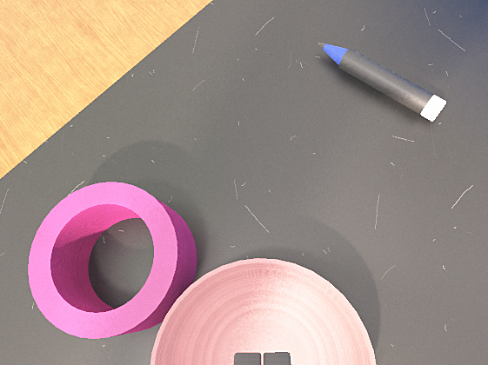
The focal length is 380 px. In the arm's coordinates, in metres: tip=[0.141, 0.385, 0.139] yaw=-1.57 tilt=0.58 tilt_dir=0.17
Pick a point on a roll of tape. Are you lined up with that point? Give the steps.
Roll of tape: at (73, 249)
Where the gripper would land: (284, 328)
Gap right in the image ≈ -0.161 m
Gap up in the image ≈ 0.059 m
Image right, in the arm's axes = (cos(yaw), sin(yaw)) = (cos(-1.57), sin(-1.57)) = (0.001, -1.000)
Image up, in the arm's axes = (-sin(yaw), cos(yaw)) = (1.000, 0.001)
Move = gap right × image right + gap up × image up = -0.161 × (0.001, -1.000) + 0.059 × (1.000, 0.001) = (0.059, 0.161) m
Goal = tip + move = (0.141, 0.385) + (0.059, 0.161) = (0.200, 0.546) m
Length of the move = √(0.059² + 0.161²) = 0.171 m
Lined up (within 0.02 m)? 0.171 ≥ 0.02, so no
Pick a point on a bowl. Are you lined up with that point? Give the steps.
Bowl: at (263, 323)
Where the gripper would land: (284, 328)
Gap right in the image ≈ -0.016 m
Gap up in the image ≈ 0.003 m
Image right, in the arm's axes = (cos(yaw), sin(yaw)) = (cos(-1.57), sin(-1.57)) = (0.001, -1.000)
Image up, in the arm's axes = (-sin(yaw), cos(yaw)) = (1.000, 0.001)
Move = gap right × image right + gap up × image up = -0.016 × (0.001, -1.000) + 0.003 × (1.000, 0.001) = (0.003, 0.016) m
Goal = tip + move = (0.141, 0.385) + (0.003, 0.016) = (0.144, 0.401) m
Length of the move = √(0.003² + 0.016²) = 0.016 m
Lined up (within 0.02 m)? 0.016 < 0.02, so yes
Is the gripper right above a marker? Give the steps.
Marker: at (386, 81)
Where the gripper would land: (284, 328)
Gap right in the image ≈ 0.087 m
Gap up in the image ≈ 0.192 m
Image right, in the arm's axes = (cos(yaw), sin(yaw)) = (cos(-1.57), sin(-1.57)) = (0.001, -1.000)
Image up, in the arm's axes = (-sin(yaw), cos(yaw)) = (1.000, 0.001)
Move = gap right × image right + gap up × image up = 0.087 × (0.001, -1.000) + 0.192 × (1.000, 0.001) = (0.192, -0.087) m
Goal = tip + move = (0.141, 0.385) + (0.192, -0.087) = (0.333, 0.298) m
Length of the move = √(0.192² + (-0.087)²) = 0.211 m
Lined up (within 0.02 m)? 0.211 ≥ 0.02, so no
